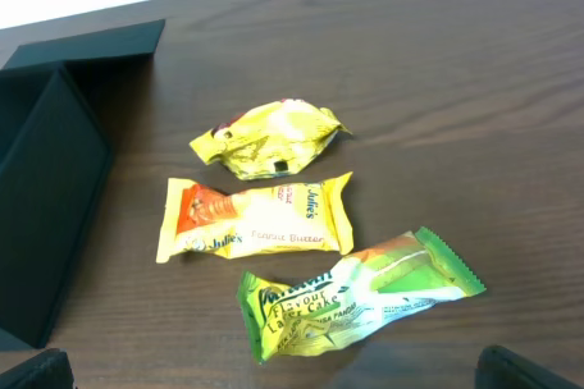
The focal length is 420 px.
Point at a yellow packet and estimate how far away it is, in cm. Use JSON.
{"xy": [281, 218], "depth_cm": 25.2}
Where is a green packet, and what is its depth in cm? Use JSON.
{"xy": [392, 279], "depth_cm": 20.9}
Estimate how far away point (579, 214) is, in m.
0.238
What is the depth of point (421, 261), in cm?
21.7
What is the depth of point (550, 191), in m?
0.252
